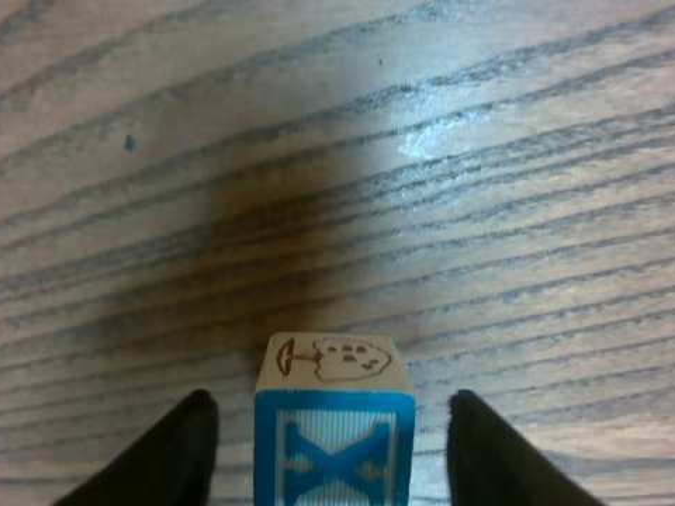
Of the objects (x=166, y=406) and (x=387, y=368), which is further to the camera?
(x=166, y=406)

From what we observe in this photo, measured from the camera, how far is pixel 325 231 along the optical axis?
0.356 ft

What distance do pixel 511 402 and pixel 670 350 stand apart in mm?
42

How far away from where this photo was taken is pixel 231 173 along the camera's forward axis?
0.346 feet

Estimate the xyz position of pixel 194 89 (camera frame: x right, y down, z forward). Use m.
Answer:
(-0.032, -0.037, 0.102)

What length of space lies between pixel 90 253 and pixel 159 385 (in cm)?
3.7

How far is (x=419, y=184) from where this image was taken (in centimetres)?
10.7

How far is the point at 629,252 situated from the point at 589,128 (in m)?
0.031

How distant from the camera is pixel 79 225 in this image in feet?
0.350

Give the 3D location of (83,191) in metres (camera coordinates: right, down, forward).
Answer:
(-0.060, -0.014, 0.105)

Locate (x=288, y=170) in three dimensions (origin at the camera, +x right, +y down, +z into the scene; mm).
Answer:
(-11, -19, 106)

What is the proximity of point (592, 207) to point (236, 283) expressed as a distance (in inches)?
3.41

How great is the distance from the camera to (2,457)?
0.116 meters

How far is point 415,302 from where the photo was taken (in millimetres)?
112

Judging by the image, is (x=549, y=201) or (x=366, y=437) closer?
(x=366, y=437)

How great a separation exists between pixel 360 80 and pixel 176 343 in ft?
0.252

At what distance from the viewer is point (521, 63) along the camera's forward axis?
103mm

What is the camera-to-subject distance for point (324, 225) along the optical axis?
108 mm

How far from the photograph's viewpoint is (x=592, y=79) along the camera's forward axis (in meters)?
0.104

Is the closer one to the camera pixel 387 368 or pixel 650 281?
pixel 387 368

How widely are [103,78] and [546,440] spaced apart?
14.0 centimetres
